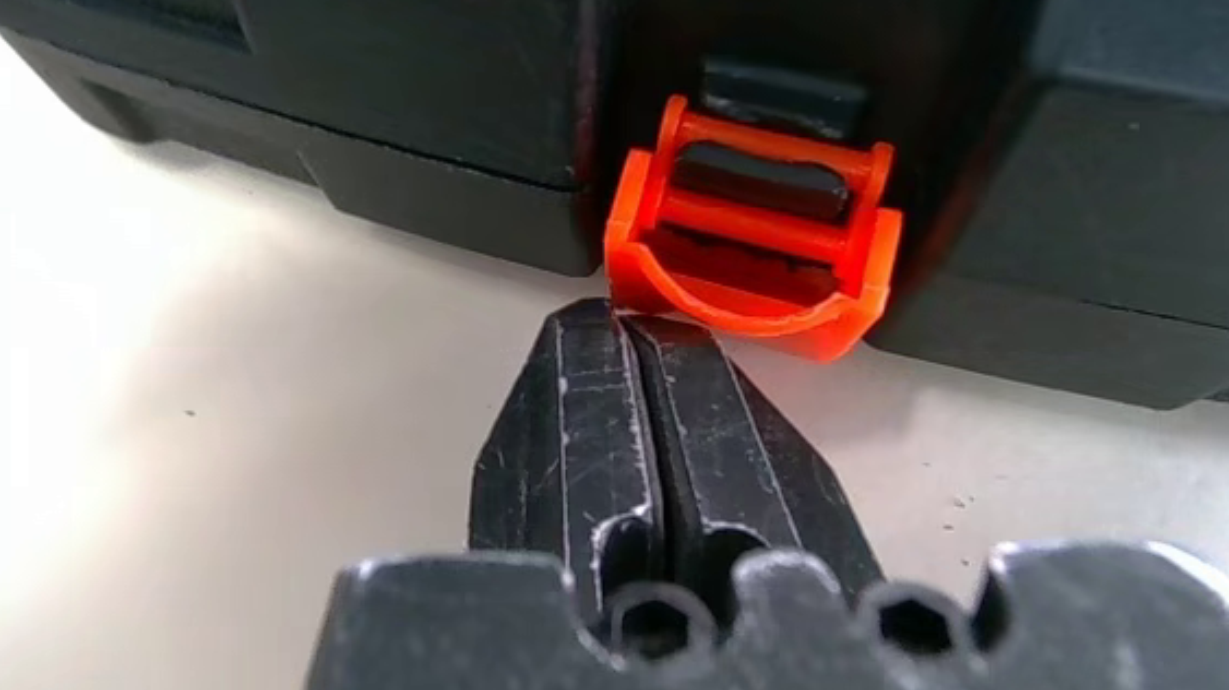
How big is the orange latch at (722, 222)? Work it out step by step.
Physical size ≈ 2.9 cm
Opposite edges: (613, 198), (895, 261)
Apparent size = √((895 - 613)² + (261 - 198)²) = 289 px
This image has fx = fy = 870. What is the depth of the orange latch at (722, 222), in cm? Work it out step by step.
Distance from the camera = focal length · physical size / apparent size = 870 · 2.9 / 289 = 8.7 cm
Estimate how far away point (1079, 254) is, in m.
0.081
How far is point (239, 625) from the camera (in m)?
0.106
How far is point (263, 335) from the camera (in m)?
0.125
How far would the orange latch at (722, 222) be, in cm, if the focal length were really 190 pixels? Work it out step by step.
Distance from the camera = focal length · physical size / apparent size = 190 · 2.9 / 289 = 1.9 cm
